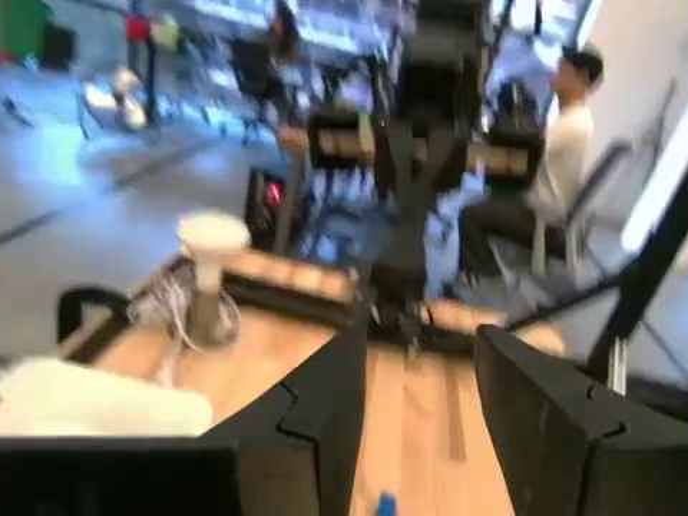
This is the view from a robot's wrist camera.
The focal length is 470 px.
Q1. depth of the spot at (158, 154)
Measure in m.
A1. 3.87

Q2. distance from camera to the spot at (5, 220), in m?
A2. 2.47

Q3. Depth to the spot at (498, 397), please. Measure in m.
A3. 0.09

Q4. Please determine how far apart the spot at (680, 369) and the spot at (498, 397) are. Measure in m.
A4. 3.10

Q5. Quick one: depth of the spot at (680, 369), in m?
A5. 2.47

